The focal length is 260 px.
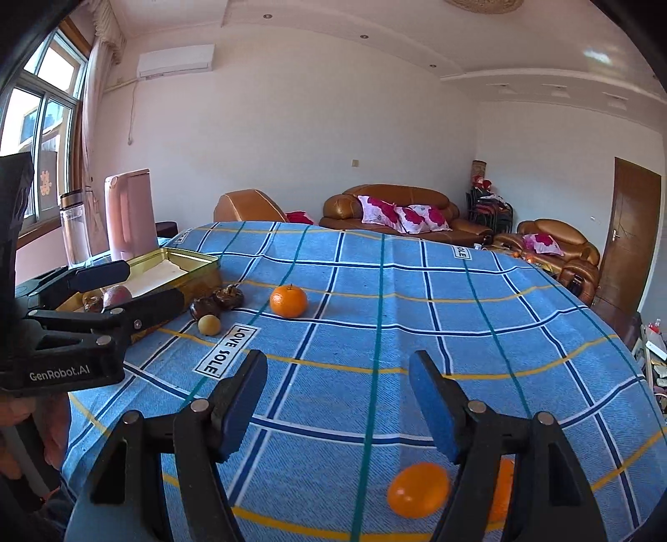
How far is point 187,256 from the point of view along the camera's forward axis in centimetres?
42.0

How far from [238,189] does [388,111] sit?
2.13 m

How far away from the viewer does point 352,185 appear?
9.532ft

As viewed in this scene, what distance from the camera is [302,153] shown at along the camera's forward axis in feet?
8.19

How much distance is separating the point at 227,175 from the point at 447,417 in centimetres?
270.8

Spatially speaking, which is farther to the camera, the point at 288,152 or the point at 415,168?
the point at 415,168

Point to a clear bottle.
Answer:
(75, 227)

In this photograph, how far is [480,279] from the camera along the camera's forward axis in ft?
1.29

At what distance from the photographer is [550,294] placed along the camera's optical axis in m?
0.29

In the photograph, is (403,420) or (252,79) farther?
(252,79)

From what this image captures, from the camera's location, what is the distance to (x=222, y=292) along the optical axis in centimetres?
32.8

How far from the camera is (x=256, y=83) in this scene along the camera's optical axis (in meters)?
1.91

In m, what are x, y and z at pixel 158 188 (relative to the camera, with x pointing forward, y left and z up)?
(1.927, 1.752, 0.970)

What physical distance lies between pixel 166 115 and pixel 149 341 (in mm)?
2641

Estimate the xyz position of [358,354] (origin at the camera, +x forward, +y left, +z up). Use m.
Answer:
(0.260, -0.023, -0.070)

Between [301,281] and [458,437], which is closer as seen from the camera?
[458,437]

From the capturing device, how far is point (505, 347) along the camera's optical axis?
0.26 m

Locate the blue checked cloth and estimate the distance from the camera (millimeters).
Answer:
[417,300], 363 millimeters

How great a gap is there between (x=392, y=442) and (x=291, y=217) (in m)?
2.10
